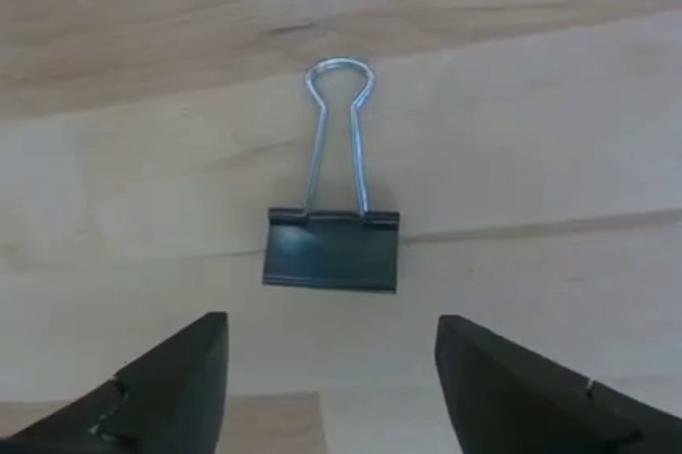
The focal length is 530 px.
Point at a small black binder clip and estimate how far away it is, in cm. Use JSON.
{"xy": [330, 248], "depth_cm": 13.2}
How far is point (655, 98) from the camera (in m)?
0.115
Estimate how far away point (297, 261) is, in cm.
13.4
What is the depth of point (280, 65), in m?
0.127
